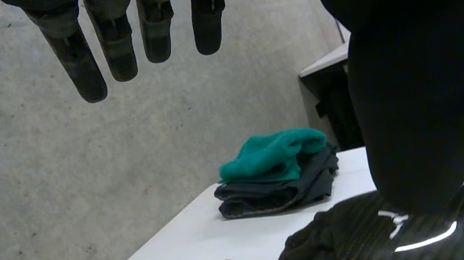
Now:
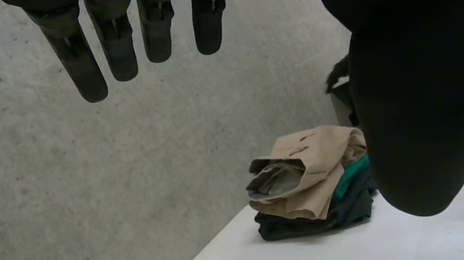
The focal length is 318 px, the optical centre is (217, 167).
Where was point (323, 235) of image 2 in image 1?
[283, 213]
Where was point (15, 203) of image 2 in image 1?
out of view
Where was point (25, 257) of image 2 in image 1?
out of view
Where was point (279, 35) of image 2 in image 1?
[252, 17]
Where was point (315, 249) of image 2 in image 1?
[275, 227]
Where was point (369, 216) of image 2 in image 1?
[329, 194]
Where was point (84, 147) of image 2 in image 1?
[35, 113]
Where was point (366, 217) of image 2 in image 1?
[326, 196]
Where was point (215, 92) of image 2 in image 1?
[182, 68]
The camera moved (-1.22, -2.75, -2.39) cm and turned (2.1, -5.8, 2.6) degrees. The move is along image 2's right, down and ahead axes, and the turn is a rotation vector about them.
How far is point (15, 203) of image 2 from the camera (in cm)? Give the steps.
Same point in image 1: out of view, so can't triangulate
Depth by eye ≈ 59.9 cm
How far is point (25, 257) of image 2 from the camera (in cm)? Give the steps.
Same point in image 1: out of view, so can't triangulate
Depth by eye ≈ 58.8 cm
